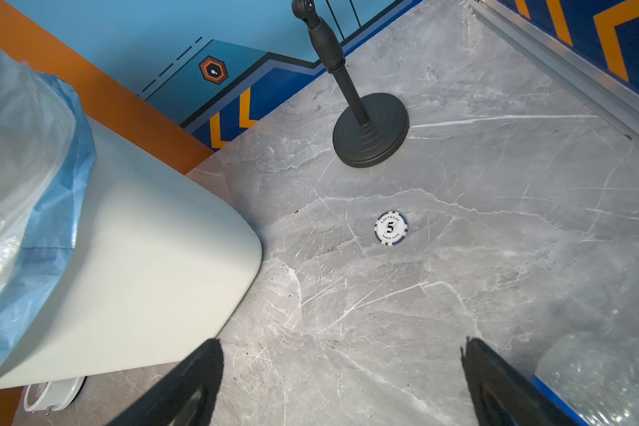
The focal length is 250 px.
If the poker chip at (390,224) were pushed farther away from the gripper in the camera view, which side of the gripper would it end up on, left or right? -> right
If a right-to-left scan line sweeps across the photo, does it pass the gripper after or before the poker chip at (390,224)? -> after
